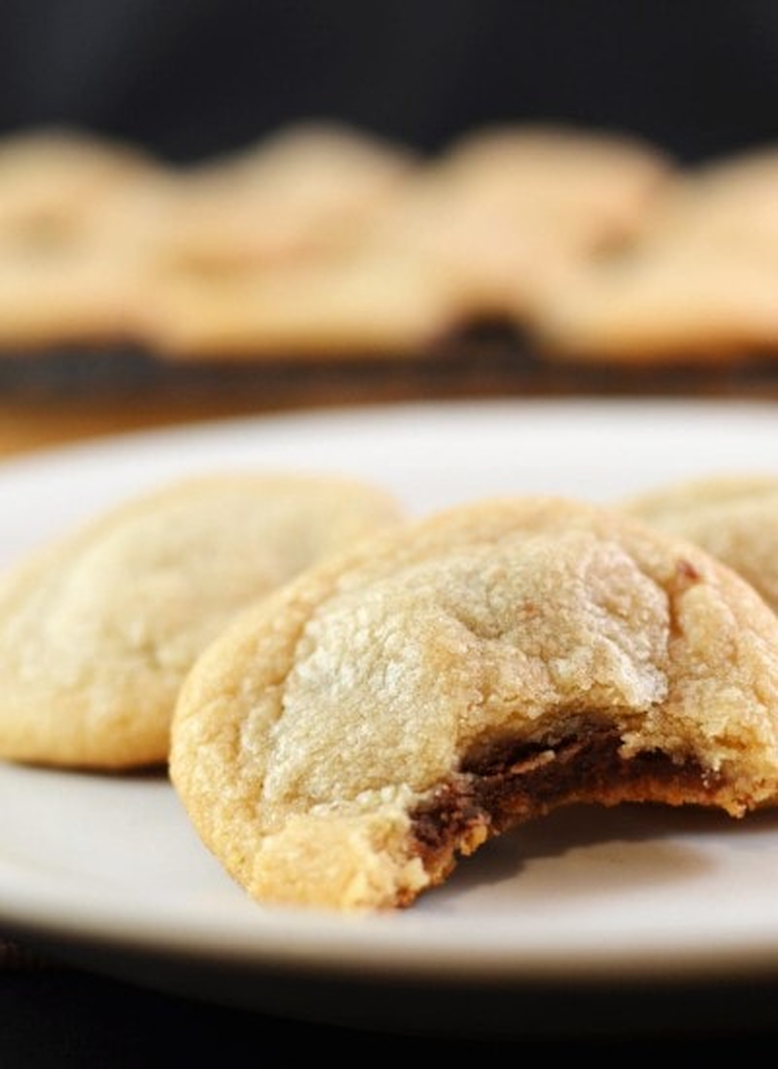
Input: Am I right that the cookie @ x=298, y=311 is closer to the camera than the chocolate filling, or not?
Output: No
Input: Which is nearer in depth, pixel x=277, y=374 or pixel x=413, y=49?
Output: pixel x=277, y=374
Input: distance from camera to pixel x=158, y=731? Measure in cm. Digits only.
Output: 33.0
Input: What depth does the camera see pixel x=434, y=18 at? Measure in cm. Digits only.
Output: 73.2
